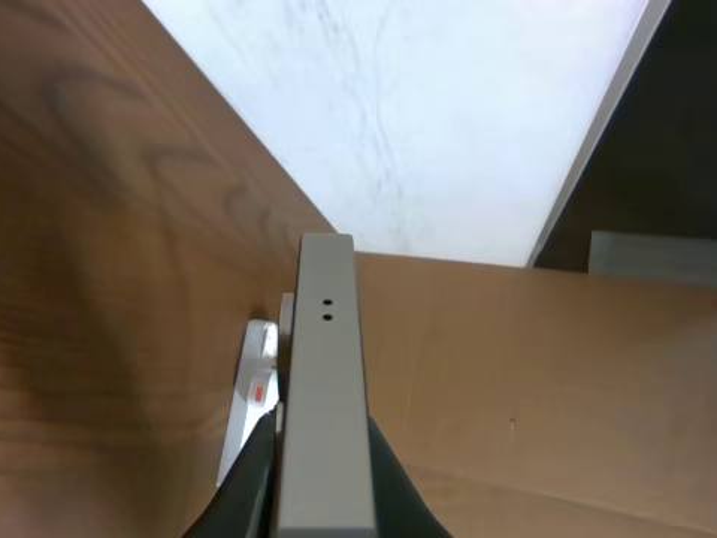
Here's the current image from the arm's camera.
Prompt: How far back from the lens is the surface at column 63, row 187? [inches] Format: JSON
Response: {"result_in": 12.4}

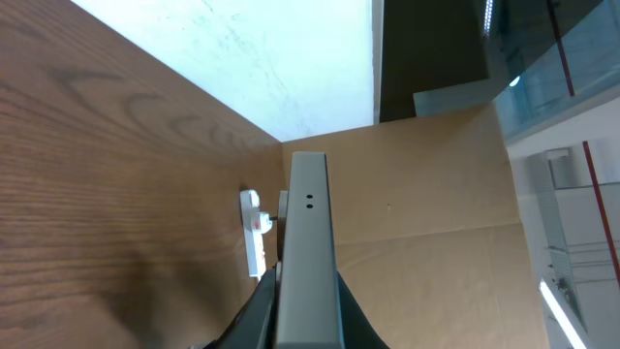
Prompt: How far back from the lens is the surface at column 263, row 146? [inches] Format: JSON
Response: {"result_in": 39.3}

